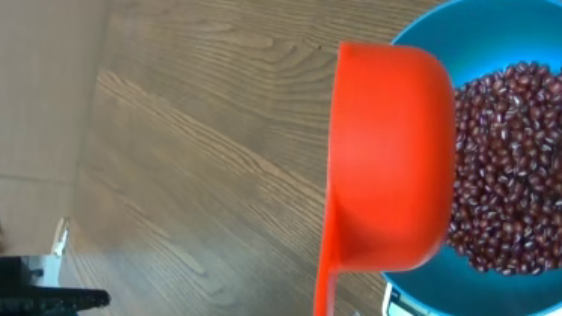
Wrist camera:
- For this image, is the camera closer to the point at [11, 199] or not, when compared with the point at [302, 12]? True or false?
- false
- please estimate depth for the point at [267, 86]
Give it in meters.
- 0.535 meters
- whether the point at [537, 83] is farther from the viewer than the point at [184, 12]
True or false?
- false
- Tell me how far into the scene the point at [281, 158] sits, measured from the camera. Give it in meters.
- 0.507 meters
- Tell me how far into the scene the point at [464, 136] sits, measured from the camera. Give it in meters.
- 0.293 meters
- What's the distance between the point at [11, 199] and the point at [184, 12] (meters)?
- 0.486 meters
